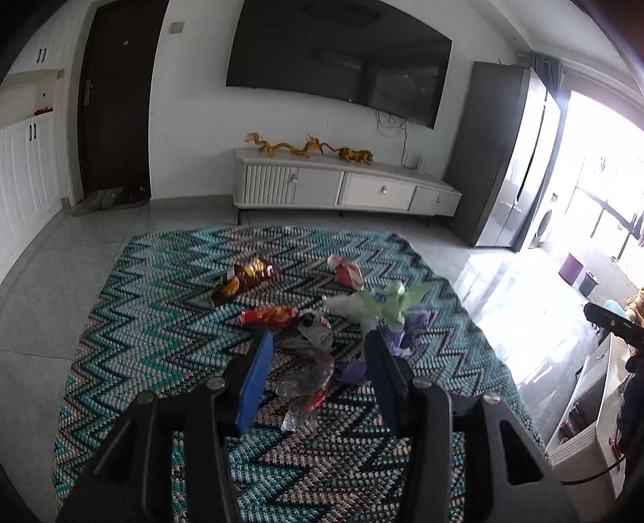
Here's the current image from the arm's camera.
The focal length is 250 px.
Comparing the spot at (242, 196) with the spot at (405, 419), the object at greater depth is the spot at (242, 196).
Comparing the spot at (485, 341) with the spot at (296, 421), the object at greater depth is the spot at (485, 341).
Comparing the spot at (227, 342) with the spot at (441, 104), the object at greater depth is the spot at (441, 104).
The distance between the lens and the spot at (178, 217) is 125.0 centimetres.
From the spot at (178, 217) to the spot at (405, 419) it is 150.1 centimetres.
